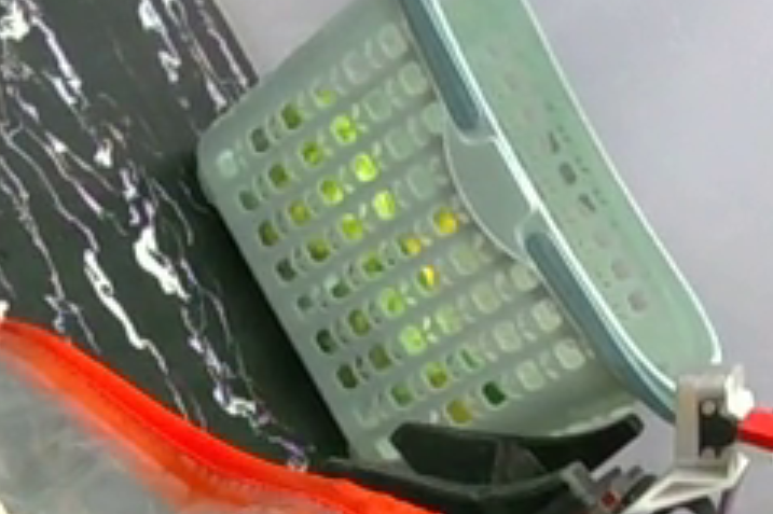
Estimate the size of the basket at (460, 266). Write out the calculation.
Physical span: about 23.0 cm
Edge pixels: (326, 28), (558, 432)
Apparent span = sqrt((558 - 326)^2 + (432 - 28)^2) = 466 px
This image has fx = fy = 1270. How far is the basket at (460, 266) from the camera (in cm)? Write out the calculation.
Depth = focal length * physical span / apparent span = 1270 * 23.0 / 466 = 62.7 cm
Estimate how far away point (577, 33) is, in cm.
81.8
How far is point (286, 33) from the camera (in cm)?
85.8
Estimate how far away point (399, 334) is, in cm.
64.4
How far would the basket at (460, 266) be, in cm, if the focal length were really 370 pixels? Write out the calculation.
Depth = focal length * physical span / apparent span = 370 * 23.0 / 466 = 18.3 cm
